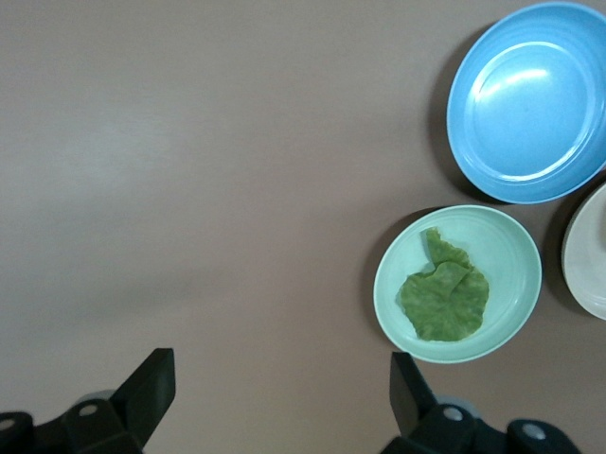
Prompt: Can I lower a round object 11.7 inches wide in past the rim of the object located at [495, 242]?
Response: Nope

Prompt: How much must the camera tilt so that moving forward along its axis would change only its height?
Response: About 14 deg

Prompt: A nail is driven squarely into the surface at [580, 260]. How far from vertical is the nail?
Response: About 8 deg

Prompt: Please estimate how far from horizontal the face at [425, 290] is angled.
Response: About 10 deg

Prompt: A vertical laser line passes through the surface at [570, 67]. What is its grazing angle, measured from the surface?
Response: About 85 deg

